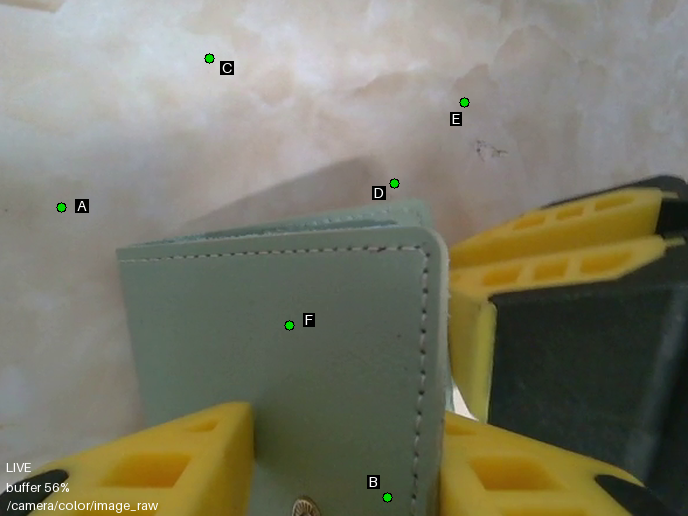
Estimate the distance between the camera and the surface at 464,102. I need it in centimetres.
16.2

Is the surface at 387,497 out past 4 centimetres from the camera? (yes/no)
yes

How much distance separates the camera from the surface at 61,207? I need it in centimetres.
10.4

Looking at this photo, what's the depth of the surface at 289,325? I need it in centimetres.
8.1

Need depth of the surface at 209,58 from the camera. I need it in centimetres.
12.0

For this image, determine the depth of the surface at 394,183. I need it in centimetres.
14.9

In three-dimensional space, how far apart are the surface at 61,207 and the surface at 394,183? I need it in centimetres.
9.4

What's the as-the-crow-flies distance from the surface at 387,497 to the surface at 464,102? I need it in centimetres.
13.3

